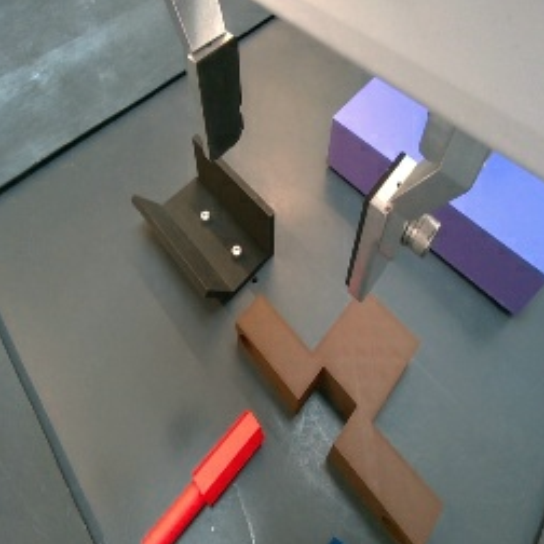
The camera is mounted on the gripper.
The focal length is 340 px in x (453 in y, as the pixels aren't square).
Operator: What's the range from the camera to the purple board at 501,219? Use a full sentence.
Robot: The purple board at 501,219 is at a depth of 0.309 m.
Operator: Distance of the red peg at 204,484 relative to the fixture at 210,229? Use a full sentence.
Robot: The direct distance between the fixture at 210,229 and the red peg at 204,484 works out to 0.190 m.
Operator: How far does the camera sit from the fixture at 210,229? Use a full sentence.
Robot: The distance between the lens and the fixture at 210,229 is 0.358 m.
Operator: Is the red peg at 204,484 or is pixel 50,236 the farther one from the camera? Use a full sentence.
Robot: Looking at the red peg at 204,484 and pixel 50,236, the one further back is pixel 50,236.
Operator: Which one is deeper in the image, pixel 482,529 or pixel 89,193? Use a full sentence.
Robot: Of the two, pixel 89,193 and pixel 482,529, the farther is pixel 89,193.
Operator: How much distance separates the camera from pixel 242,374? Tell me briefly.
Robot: The camera is separated from pixel 242,374 by 0.297 m.
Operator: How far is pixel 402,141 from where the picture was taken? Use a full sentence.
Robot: The distance from the camera to pixel 402,141 comes out to 0.353 m.
